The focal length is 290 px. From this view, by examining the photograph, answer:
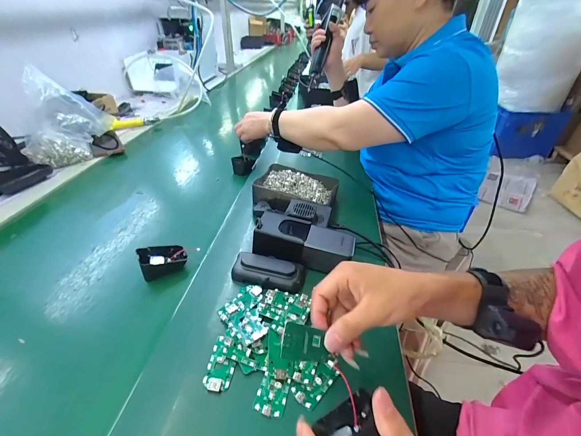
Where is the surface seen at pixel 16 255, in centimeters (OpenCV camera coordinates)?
(-53.9, 7.3, 56.9)

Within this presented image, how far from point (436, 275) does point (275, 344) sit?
0.650ft

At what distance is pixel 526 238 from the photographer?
1760 millimetres

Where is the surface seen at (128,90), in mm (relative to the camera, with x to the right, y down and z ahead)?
(-696, -548, 1244)

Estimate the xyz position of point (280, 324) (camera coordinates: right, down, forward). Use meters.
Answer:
(-0.012, 0.133, 0.362)

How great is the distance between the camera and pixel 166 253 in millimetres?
465

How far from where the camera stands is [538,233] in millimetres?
1750

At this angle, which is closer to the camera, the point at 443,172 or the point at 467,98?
the point at 467,98

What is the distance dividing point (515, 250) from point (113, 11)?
235.9 cm

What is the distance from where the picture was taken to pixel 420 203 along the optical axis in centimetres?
67.8

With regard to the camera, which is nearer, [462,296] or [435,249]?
[462,296]

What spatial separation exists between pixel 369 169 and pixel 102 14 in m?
1.149

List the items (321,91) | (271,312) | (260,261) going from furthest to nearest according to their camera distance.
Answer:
(321,91), (260,261), (271,312)

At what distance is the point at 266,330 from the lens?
35.5cm

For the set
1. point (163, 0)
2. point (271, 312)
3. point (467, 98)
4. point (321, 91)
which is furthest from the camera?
point (163, 0)

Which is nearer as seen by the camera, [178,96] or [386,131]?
[386,131]

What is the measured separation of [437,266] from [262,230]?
0.509 m

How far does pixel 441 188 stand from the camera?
2.170 feet

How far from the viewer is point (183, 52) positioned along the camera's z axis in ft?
4.513

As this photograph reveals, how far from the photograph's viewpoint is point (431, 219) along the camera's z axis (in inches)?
26.74

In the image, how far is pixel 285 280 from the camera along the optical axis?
423 mm

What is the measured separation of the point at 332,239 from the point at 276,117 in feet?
1.238

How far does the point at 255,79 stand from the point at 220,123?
105.3cm
